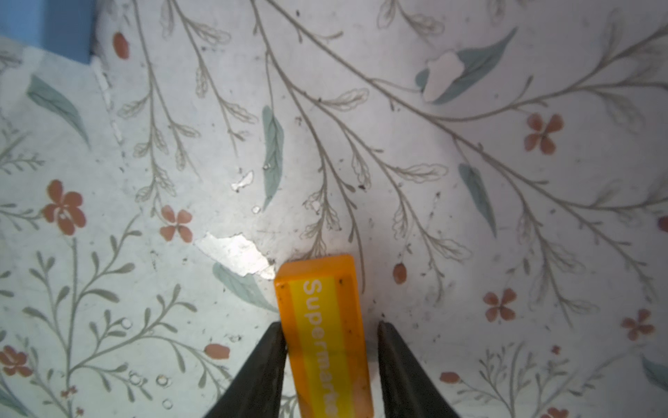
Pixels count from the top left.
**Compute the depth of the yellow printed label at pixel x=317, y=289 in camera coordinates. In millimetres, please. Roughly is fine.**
78

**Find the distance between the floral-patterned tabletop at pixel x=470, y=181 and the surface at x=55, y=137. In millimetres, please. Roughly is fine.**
158

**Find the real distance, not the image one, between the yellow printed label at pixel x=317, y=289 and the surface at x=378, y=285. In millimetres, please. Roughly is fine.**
29

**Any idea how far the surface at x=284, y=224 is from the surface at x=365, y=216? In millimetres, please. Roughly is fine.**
32

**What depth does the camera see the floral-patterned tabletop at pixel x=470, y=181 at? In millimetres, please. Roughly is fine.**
86

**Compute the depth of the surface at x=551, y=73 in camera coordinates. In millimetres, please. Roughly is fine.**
79

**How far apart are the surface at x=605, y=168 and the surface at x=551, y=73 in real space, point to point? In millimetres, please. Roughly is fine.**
38

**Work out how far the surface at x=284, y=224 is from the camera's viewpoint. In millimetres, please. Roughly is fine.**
91

